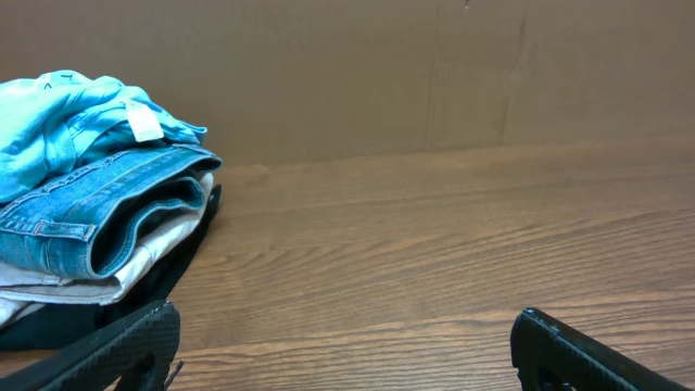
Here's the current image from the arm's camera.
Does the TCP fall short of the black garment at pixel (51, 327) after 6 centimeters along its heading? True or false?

true

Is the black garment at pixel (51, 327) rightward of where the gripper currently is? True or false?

false

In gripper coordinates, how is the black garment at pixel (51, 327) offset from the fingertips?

24.0 centimeters left, 14.8 centimeters down, 13.6 centimeters forward

